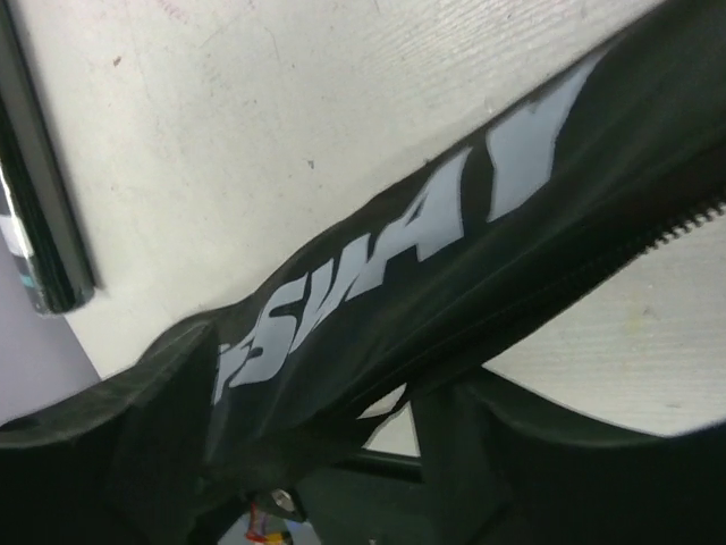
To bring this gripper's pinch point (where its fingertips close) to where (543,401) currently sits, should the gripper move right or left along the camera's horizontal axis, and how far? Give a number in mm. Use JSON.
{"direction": "right", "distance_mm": 49}

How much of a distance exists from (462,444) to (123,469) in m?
0.058

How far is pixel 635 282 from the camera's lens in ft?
0.739

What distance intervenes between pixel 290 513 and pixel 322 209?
35.3cm

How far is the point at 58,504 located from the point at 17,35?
494 mm

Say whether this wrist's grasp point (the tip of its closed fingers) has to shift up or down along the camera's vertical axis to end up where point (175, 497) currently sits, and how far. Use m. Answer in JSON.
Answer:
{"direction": "down", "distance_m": 0.029}

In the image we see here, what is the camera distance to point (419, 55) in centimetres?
23.0

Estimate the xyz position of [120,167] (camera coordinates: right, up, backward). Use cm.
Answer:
(-20.9, 9.1, -40.6)

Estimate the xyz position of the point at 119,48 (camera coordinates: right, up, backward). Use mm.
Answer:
(-177, 163, -341)

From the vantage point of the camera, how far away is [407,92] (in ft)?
0.792

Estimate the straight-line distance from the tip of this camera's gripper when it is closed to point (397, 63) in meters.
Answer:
0.152

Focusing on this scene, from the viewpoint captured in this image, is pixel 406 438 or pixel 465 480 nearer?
pixel 465 480

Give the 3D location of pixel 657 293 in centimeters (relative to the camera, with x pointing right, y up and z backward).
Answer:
(12.6, -0.9, -22.2)

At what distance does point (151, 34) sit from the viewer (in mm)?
317

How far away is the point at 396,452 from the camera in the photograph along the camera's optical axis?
37.4cm

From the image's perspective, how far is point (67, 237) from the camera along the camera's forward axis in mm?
482

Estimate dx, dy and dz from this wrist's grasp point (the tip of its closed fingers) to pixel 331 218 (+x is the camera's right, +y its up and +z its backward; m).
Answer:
(-0.003, 0.051, -0.155)

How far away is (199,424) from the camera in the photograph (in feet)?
0.399

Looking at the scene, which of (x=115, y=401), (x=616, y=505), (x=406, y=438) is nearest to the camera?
(x=616, y=505)

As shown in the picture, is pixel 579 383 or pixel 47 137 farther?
pixel 47 137

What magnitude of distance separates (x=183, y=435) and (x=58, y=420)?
0.034 meters

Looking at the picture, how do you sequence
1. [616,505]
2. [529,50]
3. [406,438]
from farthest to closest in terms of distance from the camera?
[406,438] > [529,50] > [616,505]

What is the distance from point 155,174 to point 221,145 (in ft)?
0.296

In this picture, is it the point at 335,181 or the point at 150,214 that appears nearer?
the point at 335,181

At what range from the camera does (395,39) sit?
233mm

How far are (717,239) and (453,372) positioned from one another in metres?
0.159

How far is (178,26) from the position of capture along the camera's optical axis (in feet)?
0.990
